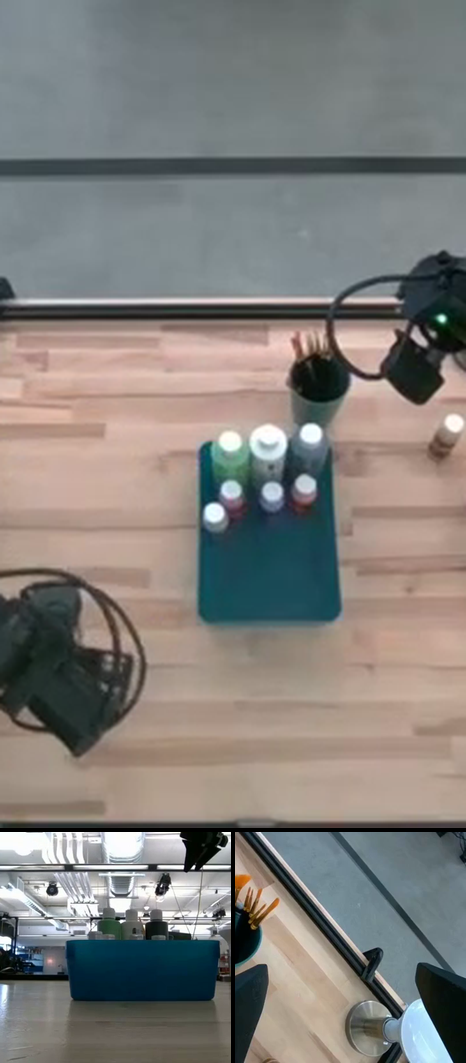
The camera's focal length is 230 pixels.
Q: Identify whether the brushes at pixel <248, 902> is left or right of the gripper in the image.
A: left
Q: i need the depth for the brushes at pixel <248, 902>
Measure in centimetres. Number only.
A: 28.2
